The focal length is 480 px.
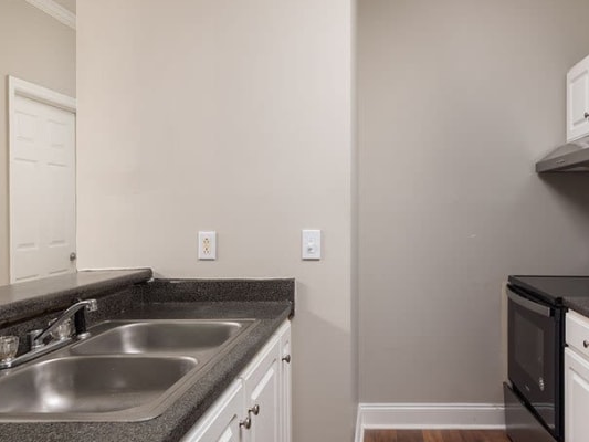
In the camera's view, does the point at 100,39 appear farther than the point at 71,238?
No

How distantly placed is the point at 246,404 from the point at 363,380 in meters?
1.65

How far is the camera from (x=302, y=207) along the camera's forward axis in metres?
1.93

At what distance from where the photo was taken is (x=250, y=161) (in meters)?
1.97

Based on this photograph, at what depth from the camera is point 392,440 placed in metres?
2.58

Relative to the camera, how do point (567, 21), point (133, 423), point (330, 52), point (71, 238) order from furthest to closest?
point (71, 238) > point (567, 21) > point (330, 52) > point (133, 423)

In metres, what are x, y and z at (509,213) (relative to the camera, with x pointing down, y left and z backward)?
(-0.04, -1.24, -2.61)

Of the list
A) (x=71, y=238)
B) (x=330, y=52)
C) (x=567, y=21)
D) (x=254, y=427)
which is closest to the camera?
(x=254, y=427)

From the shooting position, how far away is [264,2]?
195 cm

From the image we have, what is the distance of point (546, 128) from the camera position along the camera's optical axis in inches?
101

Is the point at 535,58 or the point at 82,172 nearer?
the point at 82,172

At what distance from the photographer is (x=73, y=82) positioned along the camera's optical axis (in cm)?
373

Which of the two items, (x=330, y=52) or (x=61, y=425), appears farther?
(x=330, y=52)

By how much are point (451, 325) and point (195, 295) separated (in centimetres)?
150

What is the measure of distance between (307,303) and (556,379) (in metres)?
1.09

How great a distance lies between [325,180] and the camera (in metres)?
1.91

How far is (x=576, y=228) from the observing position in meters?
2.53

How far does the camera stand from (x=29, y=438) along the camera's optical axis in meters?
0.84

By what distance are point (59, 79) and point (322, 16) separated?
236 cm

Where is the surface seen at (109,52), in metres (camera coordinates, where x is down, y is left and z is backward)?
(-0.67, 0.72, -2.04)

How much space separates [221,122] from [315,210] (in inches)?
20.3

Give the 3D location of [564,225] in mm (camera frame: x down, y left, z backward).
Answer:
(28, -1541, -2545)

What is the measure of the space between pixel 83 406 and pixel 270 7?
153cm
